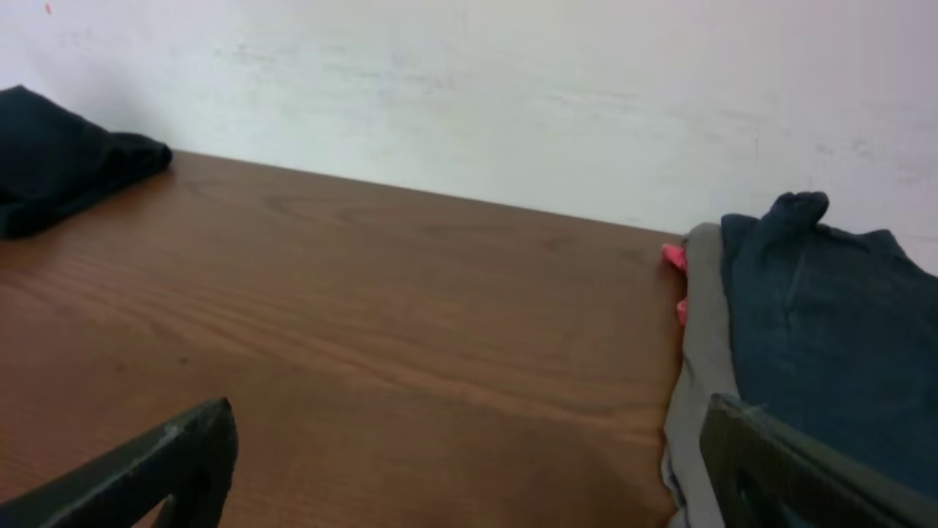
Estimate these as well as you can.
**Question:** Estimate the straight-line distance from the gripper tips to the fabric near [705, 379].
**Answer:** ~28.6 centimeters

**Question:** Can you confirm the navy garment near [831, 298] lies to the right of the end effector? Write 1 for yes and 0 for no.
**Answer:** 1

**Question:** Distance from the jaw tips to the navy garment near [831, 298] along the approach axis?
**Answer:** ~26.8 centimeters

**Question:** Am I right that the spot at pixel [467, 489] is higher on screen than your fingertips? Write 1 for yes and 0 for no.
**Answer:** 0

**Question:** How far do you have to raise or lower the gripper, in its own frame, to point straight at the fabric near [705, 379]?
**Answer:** 13.6 centimeters down

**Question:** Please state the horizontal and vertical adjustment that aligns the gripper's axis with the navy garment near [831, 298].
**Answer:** 29.8 centimeters right; 11.5 centimeters down

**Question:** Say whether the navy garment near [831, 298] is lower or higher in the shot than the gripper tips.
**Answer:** higher

